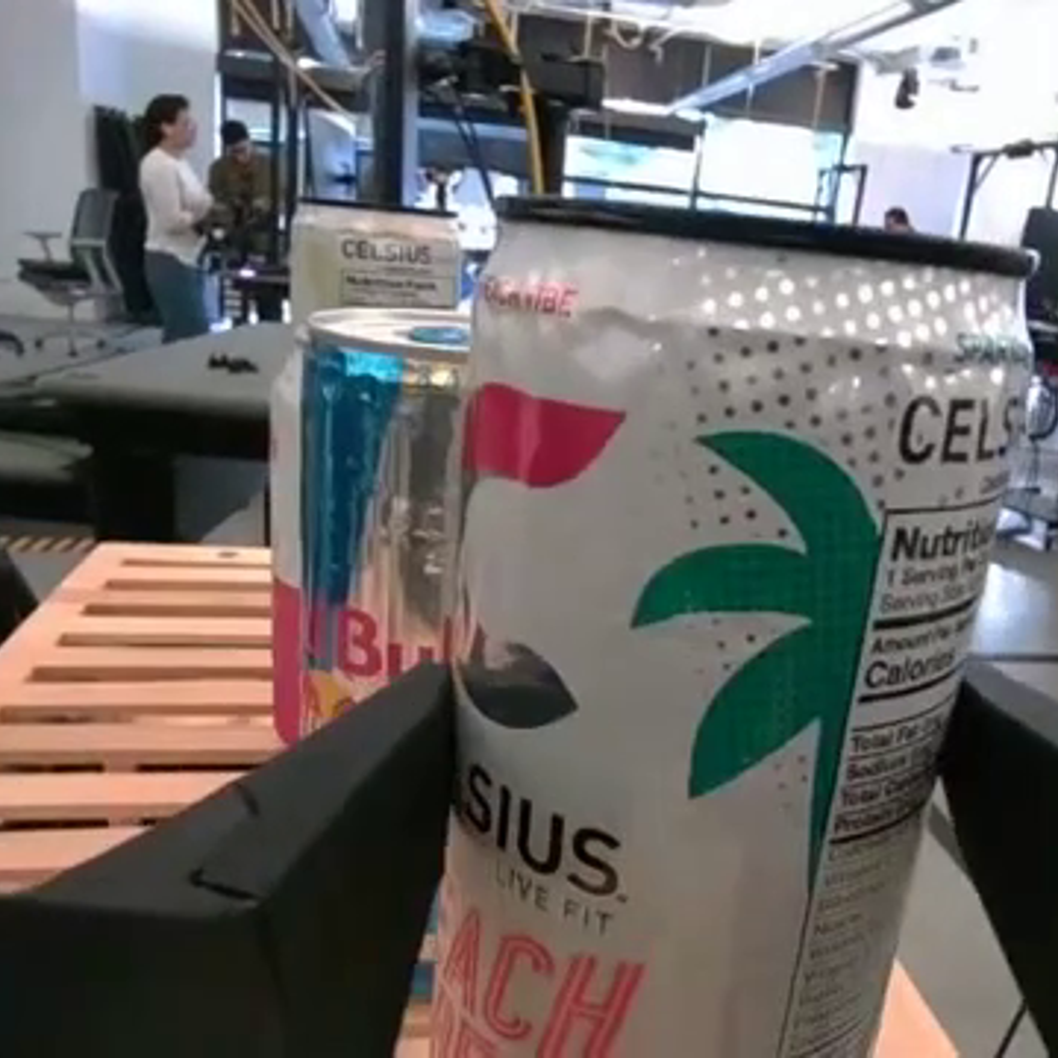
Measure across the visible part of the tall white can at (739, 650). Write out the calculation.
Actual size ≈ 4.8 cm
Edges: (455, 621), (957, 673)
Size in pixels = √((957 − 455)² + (673 − 621)²) = 505 px
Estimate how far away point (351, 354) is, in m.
0.162
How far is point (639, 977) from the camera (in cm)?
8.9
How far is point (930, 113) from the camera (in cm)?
482.9
